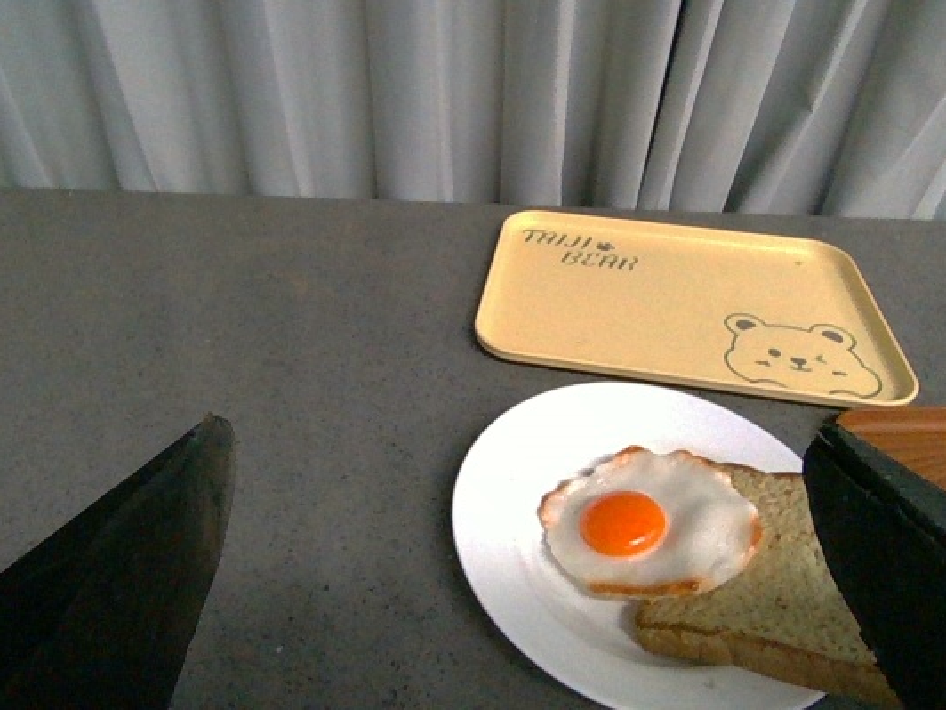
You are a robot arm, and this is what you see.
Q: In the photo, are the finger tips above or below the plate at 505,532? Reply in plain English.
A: In the photo, the finger tips are above the plate at 505,532.
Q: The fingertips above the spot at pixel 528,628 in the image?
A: Yes.
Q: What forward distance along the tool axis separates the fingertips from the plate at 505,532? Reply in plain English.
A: The fingertips would come level with the plate at 505,532 after a forward move of 176 millimeters.
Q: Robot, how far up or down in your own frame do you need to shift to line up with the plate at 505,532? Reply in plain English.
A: In the end effector frame, the vertical misalignment between the approach axis and the plate at 505,532 is 219 millimeters down.
